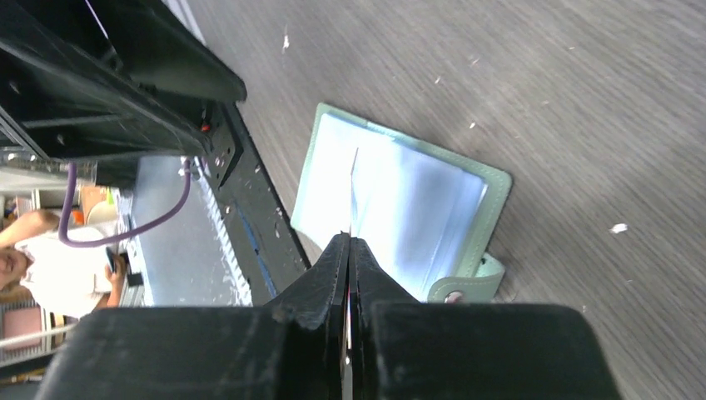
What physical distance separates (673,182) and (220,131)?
38.2cm

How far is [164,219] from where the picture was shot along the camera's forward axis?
38.5 centimetres

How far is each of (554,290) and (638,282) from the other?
32 millimetres

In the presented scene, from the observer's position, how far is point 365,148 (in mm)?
236

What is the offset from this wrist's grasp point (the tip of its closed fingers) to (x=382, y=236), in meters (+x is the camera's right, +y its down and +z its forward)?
(0.021, 0.005, 0.080)

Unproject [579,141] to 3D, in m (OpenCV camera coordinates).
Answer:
(0.096, -0.026, 0.153)

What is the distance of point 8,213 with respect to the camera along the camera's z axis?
130.54 inches

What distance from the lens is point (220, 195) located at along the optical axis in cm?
41.2

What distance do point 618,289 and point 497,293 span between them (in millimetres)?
52

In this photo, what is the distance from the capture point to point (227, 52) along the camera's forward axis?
0.395m

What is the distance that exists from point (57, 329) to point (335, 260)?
415.5 cm

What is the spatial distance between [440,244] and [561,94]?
93 millimetres

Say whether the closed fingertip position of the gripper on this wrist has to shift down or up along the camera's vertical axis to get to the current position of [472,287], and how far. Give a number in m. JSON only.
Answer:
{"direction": "down", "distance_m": 0.021}

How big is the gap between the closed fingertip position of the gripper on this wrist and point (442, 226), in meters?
0.069

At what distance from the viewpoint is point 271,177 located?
0.339 meters

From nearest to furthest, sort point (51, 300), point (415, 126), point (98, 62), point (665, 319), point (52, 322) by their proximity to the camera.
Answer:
1. point (665, 319)
2. point (98, 62)
3. point (415, 126)
4. point (51, 300)
5. point (52, 322)

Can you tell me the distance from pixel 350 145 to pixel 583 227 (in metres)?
0.146

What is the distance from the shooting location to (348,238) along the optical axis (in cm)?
13.6

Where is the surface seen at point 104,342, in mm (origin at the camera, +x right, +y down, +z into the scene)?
(-22, 13, 32)

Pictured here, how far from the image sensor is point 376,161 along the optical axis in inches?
9.01

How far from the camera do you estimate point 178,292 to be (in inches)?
21.67

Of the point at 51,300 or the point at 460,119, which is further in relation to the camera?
the point at 51,300

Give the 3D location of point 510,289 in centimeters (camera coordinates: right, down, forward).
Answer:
(7.7, 4.3, 17.7)

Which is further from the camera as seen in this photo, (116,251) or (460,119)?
(116,251)

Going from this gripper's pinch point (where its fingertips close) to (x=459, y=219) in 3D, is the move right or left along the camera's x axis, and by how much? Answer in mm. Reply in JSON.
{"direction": "right", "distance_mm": 58}

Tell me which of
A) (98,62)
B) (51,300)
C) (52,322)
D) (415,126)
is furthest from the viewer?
(52,322)

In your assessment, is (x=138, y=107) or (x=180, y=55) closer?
(x=138, y=107)
